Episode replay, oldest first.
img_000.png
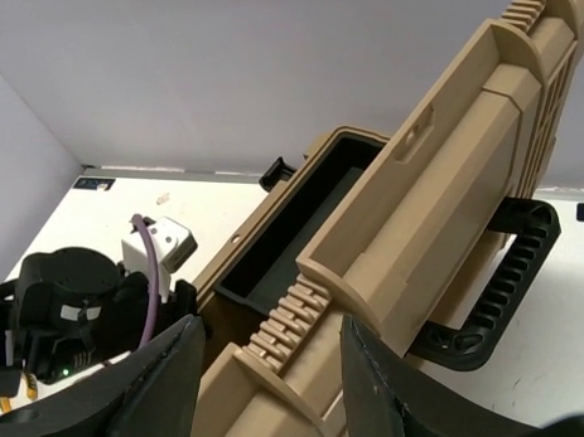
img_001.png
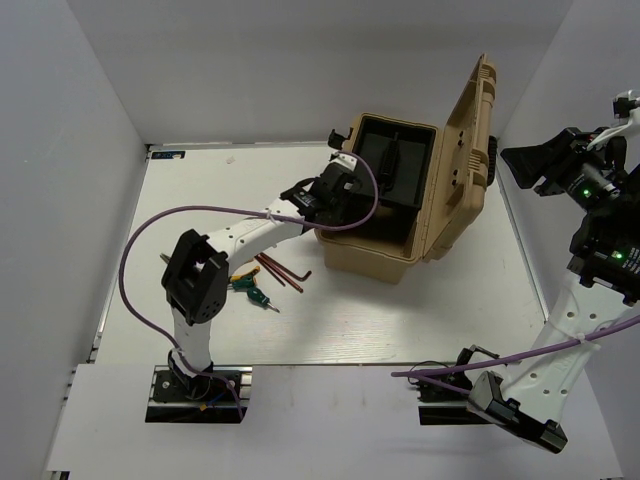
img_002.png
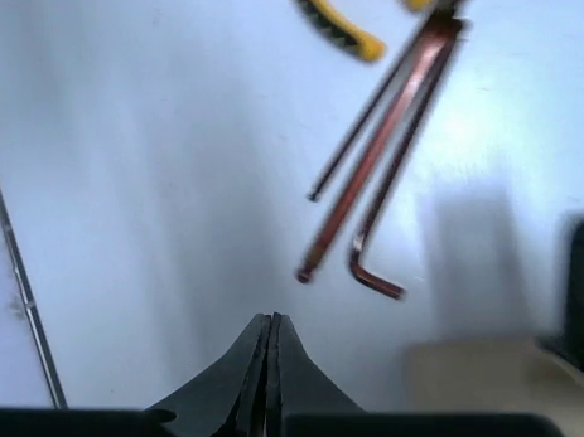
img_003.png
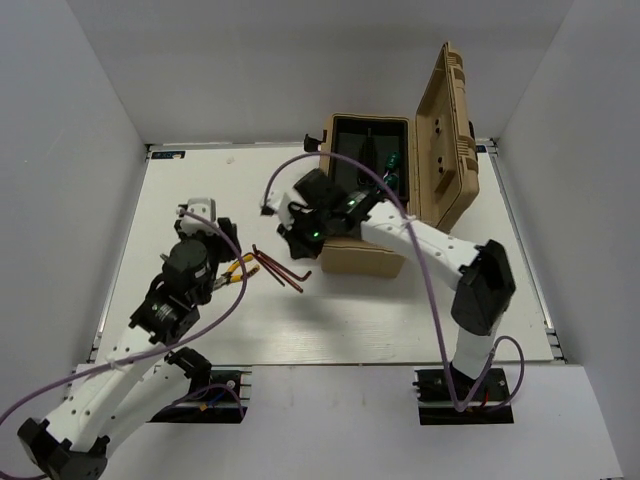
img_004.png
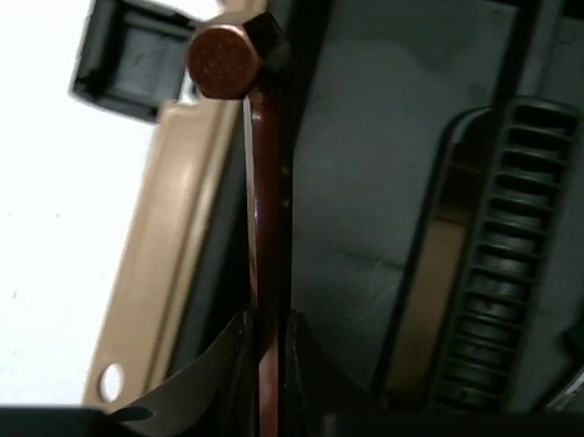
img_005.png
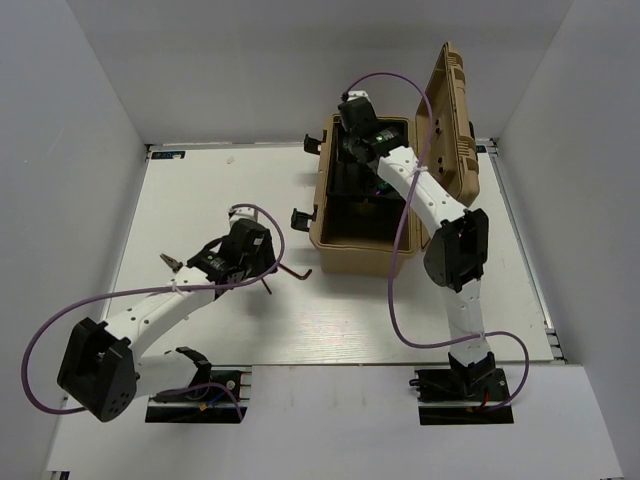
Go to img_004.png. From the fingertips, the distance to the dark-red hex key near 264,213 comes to 46 millimeters.
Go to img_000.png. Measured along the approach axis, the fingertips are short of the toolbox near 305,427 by 9 millimeters.
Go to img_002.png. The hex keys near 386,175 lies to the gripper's right.
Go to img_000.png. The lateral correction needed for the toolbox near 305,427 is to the right.
